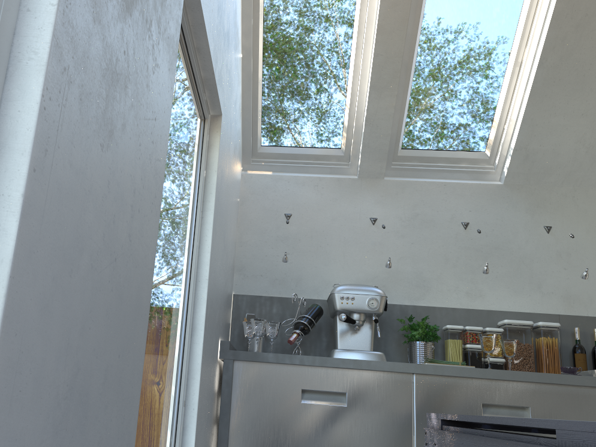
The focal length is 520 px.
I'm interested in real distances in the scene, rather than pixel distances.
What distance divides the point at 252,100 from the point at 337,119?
60 cm

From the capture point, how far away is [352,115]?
3.73 m

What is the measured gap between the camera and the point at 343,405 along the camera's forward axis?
9.04 ft

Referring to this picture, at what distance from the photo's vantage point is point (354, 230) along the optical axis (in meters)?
3.66

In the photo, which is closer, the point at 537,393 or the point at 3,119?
the point at 3,119

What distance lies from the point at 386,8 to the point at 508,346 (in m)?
2.07

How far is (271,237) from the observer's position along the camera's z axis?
3617mm

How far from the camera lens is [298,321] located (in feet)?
10.1

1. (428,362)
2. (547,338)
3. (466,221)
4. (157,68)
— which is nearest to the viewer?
(157,68)

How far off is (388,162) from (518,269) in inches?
43.5

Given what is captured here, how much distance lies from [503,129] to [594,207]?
2.59ft

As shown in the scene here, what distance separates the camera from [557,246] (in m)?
3.68

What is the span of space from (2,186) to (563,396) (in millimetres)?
2944

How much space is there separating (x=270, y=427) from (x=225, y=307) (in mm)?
746

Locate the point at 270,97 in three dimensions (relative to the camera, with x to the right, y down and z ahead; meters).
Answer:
(-0.18, -0.86, 3.71)

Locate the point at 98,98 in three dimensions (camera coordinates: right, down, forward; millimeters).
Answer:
(-343, -217, 895)

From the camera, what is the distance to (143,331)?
1228mm

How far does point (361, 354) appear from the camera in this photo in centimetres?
298

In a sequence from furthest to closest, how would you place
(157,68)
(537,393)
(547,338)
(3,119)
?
(547,338), (537,393), (157,68), (3,119)

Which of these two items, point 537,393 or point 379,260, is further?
point 379,260

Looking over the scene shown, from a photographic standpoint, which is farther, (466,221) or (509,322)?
(466,221)

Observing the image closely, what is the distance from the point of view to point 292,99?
12.2ft

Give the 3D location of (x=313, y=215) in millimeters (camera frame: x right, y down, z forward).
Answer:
(107, -55, 3686)
